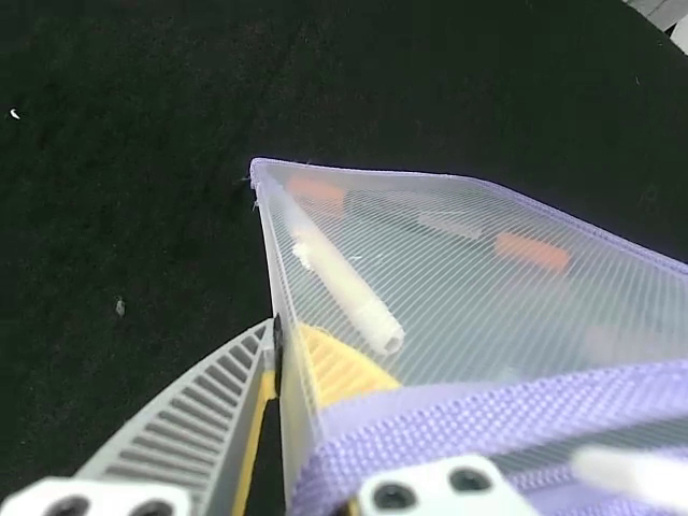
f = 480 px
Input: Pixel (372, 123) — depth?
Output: About 29.2 cm.
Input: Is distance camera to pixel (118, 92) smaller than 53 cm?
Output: Yep.
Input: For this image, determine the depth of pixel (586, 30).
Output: About 33.0 cm.
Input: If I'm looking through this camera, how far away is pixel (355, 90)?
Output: About 29.0 cm.
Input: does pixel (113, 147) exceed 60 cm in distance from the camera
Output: Nope.
